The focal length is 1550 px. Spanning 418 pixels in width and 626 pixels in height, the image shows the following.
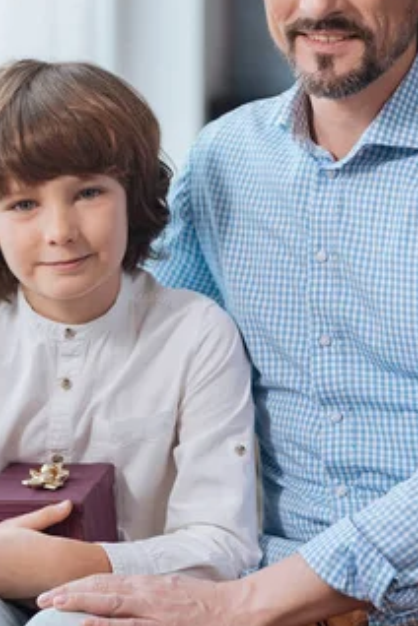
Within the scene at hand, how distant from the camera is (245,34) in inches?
178

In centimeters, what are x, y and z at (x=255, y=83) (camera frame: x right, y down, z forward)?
(14, -67, 453)

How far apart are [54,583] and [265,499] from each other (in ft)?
1.15

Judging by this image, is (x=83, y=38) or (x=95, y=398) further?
(x=83, y=38)

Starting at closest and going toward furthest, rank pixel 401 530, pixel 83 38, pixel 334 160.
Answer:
pixel 401 530 → pixel 334 160 → pixel 83 38

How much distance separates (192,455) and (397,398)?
0.23 m

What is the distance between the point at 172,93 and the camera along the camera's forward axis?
3.82 metres

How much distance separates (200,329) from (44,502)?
0.88 ft

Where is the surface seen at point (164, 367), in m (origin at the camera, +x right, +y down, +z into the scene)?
(-0.05, 0.06, 1.65)

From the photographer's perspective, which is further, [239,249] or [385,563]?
[239,249]

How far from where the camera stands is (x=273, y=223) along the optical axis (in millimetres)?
1738

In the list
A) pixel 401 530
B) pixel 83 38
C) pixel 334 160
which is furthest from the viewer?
pixel 83 38

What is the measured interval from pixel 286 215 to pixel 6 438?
1.30 ft

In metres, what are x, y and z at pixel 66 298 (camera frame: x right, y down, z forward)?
(-0.15, -0.02, 1.61)

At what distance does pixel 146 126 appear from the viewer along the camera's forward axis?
1.66 meters

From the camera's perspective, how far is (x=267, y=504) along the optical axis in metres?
1.76

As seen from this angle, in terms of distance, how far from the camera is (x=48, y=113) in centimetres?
158

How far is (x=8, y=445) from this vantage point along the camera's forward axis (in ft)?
5.43

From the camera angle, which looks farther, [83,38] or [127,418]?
[83,38]

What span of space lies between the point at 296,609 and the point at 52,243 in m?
0.44

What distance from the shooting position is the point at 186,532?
156 centimetres

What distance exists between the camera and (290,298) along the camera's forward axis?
67.4 inches

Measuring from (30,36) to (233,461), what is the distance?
6.81 ft
